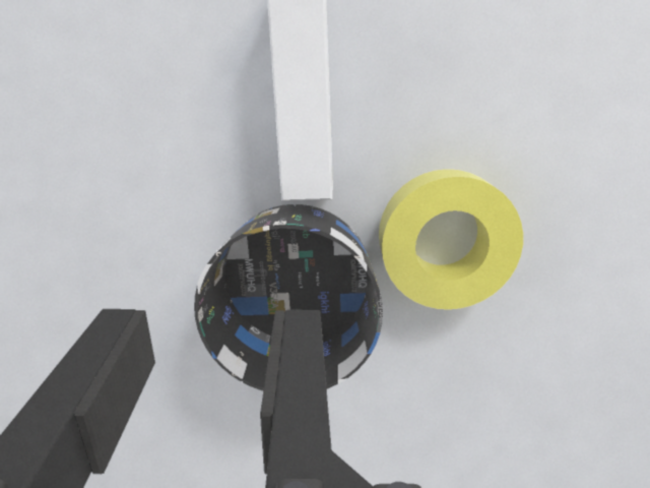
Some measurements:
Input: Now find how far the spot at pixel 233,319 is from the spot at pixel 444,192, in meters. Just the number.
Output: 0.115
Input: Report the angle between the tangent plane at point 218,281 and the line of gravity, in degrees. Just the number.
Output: 4
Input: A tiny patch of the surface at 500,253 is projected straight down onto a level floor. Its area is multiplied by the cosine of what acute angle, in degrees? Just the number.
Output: 0
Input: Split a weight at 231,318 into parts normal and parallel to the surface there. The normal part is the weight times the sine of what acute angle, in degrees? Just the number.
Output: 4
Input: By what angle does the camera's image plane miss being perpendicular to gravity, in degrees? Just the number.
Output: 19
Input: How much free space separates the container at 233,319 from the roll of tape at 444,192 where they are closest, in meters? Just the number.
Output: 0.005
